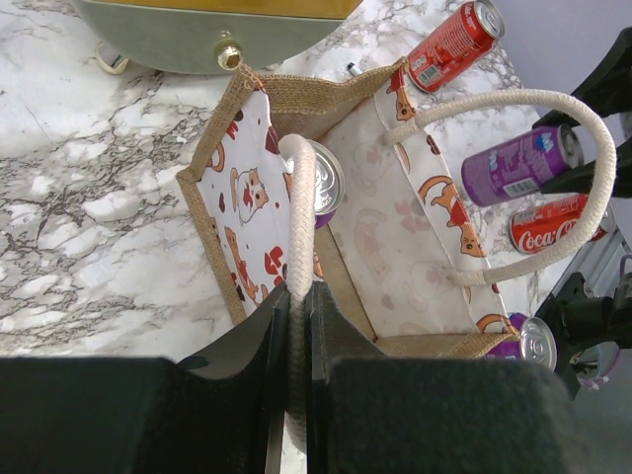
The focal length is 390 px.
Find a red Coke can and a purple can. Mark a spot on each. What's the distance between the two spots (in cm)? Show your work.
Red Coke can: at (466, 37), depth ≈ 44.9 cm
Purple can: at (508, 172), depth ≈ 41.1 cm
Gap in the image plane ≈ 16.8 cm
Depth gap = 44.9 − 41.1 = 3.8 cm
Distance = √(gap in the image plane² + depth gap²) = √(16.8² + 3.8²) = 17.2 cm
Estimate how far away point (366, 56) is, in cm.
49.7
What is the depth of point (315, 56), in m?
0.45
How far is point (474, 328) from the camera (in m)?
0.29
